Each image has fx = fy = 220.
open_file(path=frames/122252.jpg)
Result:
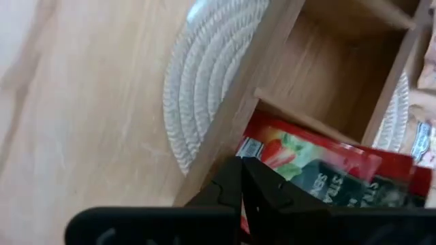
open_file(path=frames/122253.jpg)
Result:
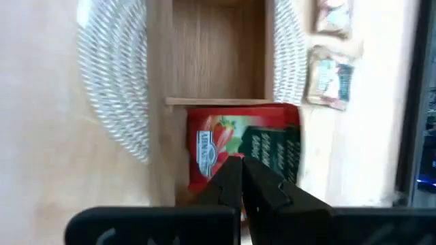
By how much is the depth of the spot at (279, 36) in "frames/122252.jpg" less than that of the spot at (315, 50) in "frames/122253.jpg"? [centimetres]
13.1 centimeters
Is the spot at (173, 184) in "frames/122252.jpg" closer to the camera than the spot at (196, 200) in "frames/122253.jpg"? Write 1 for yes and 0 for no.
0
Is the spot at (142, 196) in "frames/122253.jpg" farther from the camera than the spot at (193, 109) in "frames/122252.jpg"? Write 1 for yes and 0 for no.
1
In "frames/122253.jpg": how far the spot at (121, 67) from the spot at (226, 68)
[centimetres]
8.4 centimeters
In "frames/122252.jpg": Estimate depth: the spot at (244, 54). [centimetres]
15.6 centimeters
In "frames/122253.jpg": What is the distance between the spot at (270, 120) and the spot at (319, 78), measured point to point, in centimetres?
13.9 centimeters
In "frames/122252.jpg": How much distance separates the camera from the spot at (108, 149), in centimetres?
14.3 centimeters
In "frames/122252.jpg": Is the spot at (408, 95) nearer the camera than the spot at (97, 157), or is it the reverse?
the spot at (97, 157)
